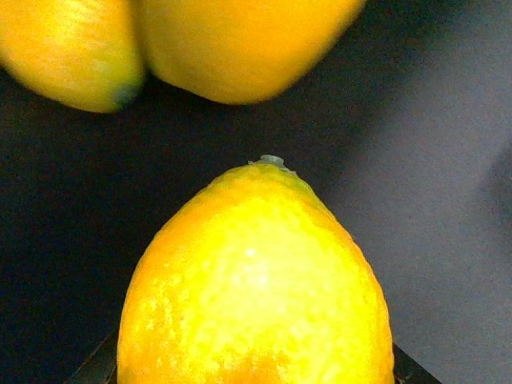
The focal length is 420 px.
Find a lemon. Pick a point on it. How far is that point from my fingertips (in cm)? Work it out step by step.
Where the fingertips would meet: pixel (243, 334), depth ~ 10.0 cm
Lemon: pixel (251, 341), depth ~ 6.6 cm
Ahead = object depth - fingertip depth = 6.6 - 10.0 = -3.4 cm
Right of the fingertips ~ -0.1 cm
Down from the fingertips ~ -0.7 cm
Total distance = sqrt(ahead**2 + right**2 + down**2) = sqrt((-3.4)**2 + (-0.1)**2 + (-0.7)**2) = 3.5 cm
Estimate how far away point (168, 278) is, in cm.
7.2
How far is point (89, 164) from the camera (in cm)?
19.3
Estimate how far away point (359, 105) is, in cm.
16.5
